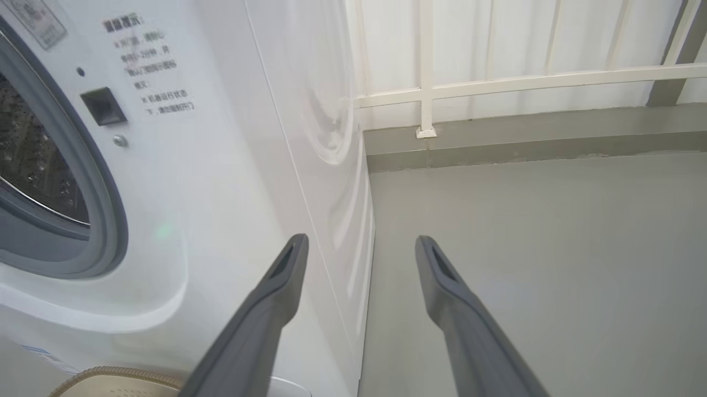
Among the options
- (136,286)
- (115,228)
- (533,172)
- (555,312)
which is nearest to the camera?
(115,228)

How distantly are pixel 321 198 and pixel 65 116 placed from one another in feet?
0.638

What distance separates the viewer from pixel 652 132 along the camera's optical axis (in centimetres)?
73.4

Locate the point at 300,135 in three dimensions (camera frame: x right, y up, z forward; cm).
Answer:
(-4.3, 5.0, 21.5)

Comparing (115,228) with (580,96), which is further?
(580,96)

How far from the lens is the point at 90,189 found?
0.197m

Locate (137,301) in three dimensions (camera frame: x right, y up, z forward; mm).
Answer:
(-242, -116, 289)

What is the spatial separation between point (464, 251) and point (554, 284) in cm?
16.9

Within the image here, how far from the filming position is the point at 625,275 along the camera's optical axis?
0.474m

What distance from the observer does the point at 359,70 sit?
32.63 inches

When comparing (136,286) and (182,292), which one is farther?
(136,286)

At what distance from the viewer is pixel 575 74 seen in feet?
2.504

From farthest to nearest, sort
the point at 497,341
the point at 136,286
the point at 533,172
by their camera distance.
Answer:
the point at 533,172
the point at 136,286
the point at 497,341

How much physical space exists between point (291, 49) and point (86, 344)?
1.566 ft

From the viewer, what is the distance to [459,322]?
67 millimetres

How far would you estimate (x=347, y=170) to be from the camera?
0.387 metres

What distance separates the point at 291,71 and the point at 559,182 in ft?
2.620

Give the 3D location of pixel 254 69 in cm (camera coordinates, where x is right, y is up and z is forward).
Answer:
(-5.7, 7.2, 15.1)

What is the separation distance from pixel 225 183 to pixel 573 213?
0.753m

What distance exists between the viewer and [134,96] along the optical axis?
131mm

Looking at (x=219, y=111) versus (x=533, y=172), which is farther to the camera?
(x=533, y=172)

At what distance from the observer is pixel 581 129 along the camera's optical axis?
0.811m

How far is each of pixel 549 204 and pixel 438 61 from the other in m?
0.505
